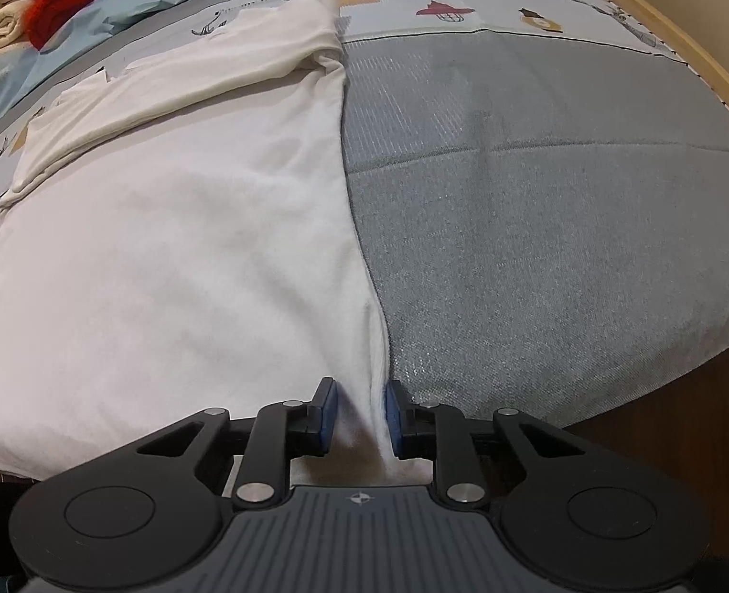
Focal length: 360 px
**distance from camera to the point at (646,227)? (Unit: meters)**
~0.194 metres.

**Depth reading at the point at (249,409)? (Unit: meters)**
~0.167 metres.

**Between the patterned sheet seen at (461,7) and the grey cover seen at (532,233), which is nearer the lens?**
The grey cover.

**I'd like the distance from the camera to the point at (280,132). (Unit: meters)**
~0.249 metres.

**How much distance separates the camera from the point at (215,317)? (Unit: meters)**
~0.190 metres.

**depth from camera for the point at (525,75)
(Unit: meters)**
~0.270 metres.

